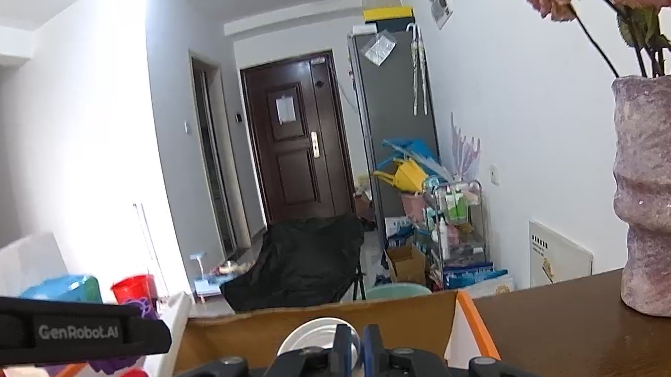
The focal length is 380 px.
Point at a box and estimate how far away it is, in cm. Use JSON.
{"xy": [406, 262], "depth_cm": 210.9}
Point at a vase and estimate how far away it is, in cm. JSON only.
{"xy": [669, 164], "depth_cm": 24.0}
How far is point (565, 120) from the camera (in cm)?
89.4
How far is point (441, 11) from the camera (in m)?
1.76
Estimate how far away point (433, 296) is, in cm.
29.6
